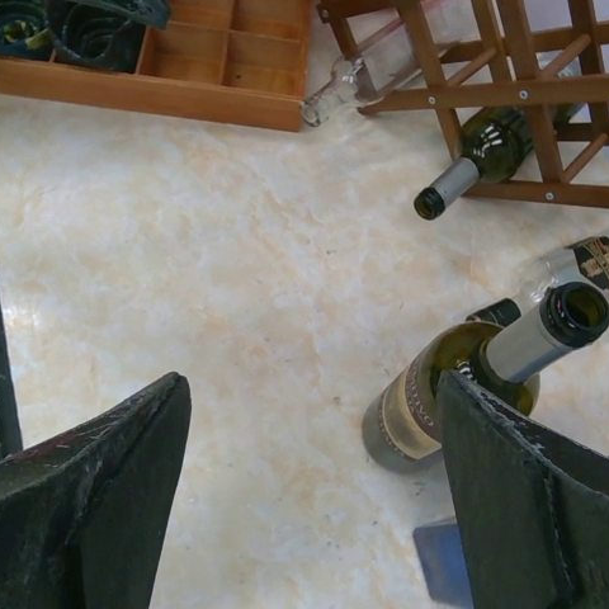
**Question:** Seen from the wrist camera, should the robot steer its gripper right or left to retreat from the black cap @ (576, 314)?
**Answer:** left

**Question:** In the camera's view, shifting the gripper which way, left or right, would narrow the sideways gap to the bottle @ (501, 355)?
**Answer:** right

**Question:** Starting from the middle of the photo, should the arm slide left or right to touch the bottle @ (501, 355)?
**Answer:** right

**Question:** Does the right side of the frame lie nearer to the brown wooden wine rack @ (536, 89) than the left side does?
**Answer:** yes

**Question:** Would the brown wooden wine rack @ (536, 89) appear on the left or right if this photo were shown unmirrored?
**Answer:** right

